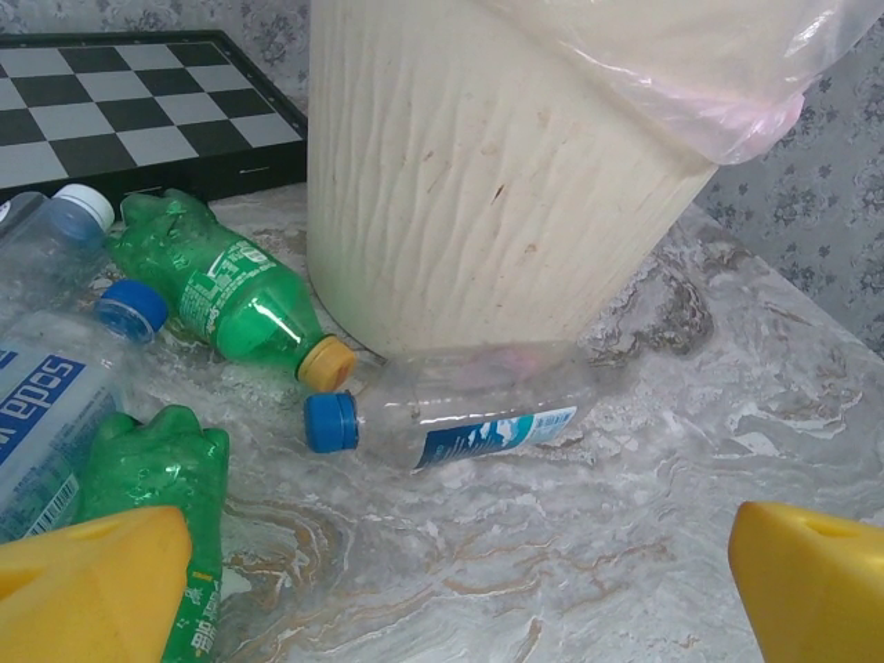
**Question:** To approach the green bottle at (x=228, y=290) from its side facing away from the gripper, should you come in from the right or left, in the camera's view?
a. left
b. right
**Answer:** a. left

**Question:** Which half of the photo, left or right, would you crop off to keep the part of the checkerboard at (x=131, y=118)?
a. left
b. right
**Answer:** b. right

